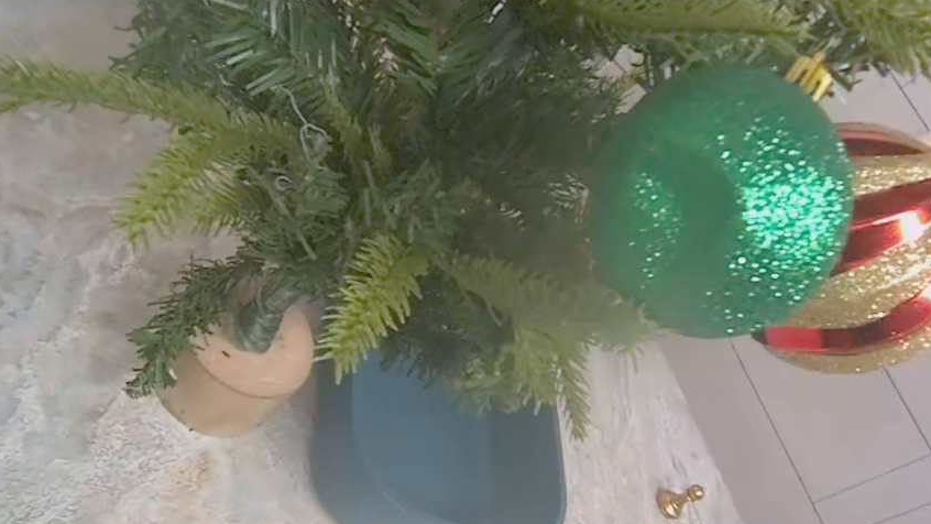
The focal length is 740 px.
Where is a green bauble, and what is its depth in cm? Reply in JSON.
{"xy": [726, 185], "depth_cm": 14.6}
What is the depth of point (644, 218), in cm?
15.6
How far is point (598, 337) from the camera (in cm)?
21.4
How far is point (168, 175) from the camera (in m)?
0.240
